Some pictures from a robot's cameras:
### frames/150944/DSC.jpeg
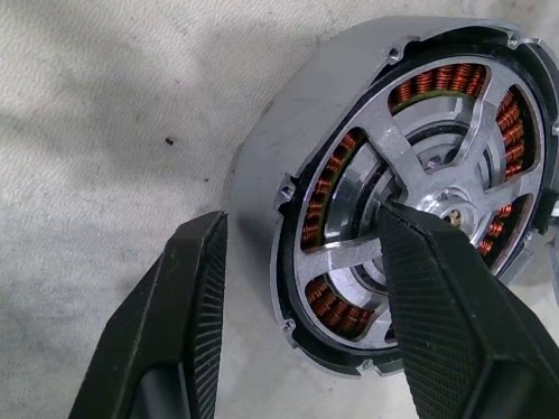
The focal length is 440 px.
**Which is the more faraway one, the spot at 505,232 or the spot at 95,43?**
The spot at 505,232 is farther.

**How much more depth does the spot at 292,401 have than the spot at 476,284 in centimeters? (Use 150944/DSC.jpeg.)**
Roughly 8.8 centimetres farther from the camera.

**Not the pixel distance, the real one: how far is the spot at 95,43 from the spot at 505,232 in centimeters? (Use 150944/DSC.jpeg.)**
About 13.3 centimetres apart.

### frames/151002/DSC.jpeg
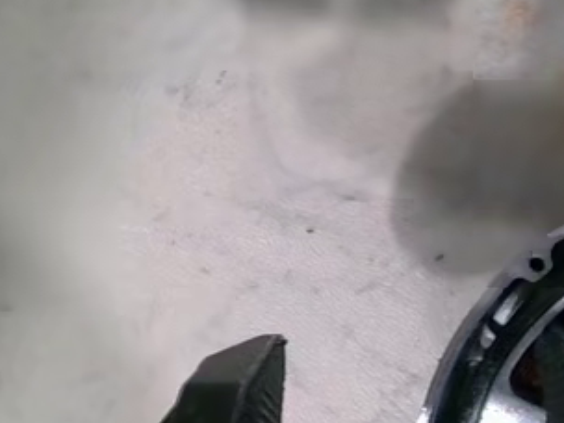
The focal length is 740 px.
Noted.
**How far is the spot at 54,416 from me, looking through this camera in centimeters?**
17.1 centimetres.

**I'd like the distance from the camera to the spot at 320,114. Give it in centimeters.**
13.9 centimetres or so.

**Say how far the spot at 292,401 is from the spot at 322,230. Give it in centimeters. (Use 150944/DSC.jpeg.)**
Just about 7.9 centimetres.

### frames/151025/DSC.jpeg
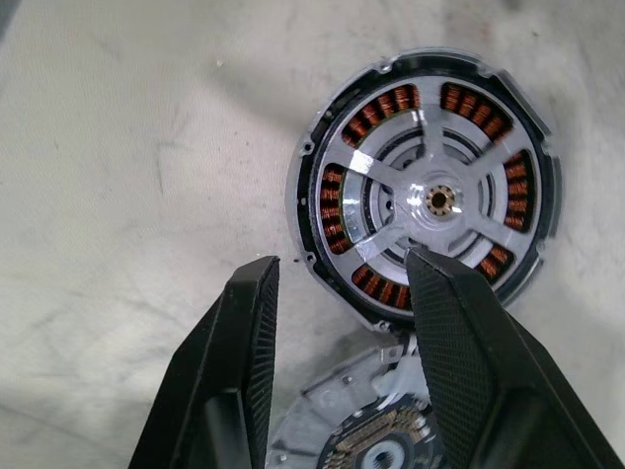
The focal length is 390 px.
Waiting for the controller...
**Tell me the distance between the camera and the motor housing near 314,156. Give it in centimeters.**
14.0 centimetres, roughly.

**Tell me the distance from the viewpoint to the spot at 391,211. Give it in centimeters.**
The spot at 391,211 sits about 13.2 centimetres away.

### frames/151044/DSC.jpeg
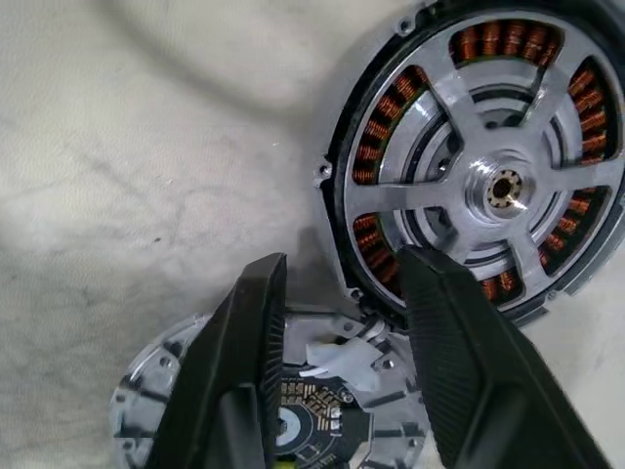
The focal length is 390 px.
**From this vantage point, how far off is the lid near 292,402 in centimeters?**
The camera is 11.2 centimetres from the lid near 292,402.

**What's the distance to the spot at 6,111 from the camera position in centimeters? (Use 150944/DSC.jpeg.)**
About 8.7 centimetres.

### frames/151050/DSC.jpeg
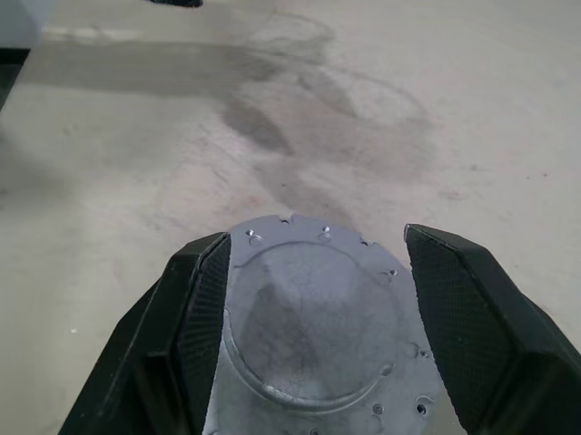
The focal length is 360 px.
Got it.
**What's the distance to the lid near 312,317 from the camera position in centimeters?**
11.6 centimetres or so.

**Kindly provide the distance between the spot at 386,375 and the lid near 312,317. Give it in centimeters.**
I get 2.8 centimetres.

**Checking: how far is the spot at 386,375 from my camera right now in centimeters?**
I'd say 10.6 centimetres.

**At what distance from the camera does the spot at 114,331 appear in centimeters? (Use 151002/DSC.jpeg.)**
16.3 centimetres or so.

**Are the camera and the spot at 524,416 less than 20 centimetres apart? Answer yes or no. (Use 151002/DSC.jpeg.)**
yes

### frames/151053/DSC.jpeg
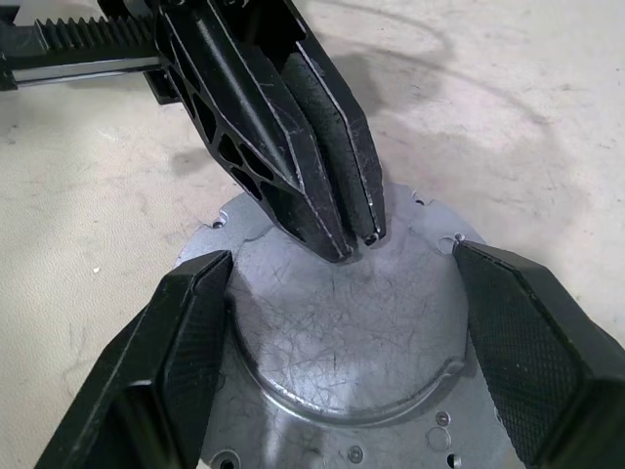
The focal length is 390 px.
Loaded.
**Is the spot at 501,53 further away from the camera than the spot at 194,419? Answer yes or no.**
yes

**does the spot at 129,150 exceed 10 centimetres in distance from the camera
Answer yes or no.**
yes

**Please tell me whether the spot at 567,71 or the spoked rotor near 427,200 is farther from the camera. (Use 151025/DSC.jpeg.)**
Looks like the spot at 567,71.

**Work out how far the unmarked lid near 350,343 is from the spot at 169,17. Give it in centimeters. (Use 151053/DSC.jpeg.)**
Best guess: 8.9 centimetres.

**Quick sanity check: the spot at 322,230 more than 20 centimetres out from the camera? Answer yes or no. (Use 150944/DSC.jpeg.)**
no

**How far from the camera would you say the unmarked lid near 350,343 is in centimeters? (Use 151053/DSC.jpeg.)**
Close to 8.9 centimetres.

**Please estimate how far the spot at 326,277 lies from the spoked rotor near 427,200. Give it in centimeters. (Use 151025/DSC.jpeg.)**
They're about 4.3 centimetres apart.

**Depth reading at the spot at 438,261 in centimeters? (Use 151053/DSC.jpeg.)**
About 10.1 centimetres.

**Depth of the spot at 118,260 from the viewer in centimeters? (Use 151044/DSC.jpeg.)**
10.5 centimetres from the camera.

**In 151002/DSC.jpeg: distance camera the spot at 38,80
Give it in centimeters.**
I'd say 16.7 centimetres.

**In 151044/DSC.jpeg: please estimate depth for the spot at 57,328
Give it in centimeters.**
The camera is 10.7 centimetres from the spot at 57,328.

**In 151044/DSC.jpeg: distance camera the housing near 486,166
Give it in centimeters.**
I'd say 9.5 centimetres.

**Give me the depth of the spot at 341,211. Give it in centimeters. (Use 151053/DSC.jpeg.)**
It's roughly 10.3 centimetres from the lens.

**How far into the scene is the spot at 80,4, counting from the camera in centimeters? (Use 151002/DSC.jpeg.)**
16.0 centimetres from the camera.

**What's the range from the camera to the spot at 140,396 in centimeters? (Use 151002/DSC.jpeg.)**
The depth is 16.1 centimetres.

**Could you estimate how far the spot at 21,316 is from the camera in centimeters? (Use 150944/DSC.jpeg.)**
I'd say 10.3 centimetres.

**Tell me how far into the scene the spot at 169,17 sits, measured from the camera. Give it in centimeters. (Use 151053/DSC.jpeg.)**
Around 9.2 centimetres.

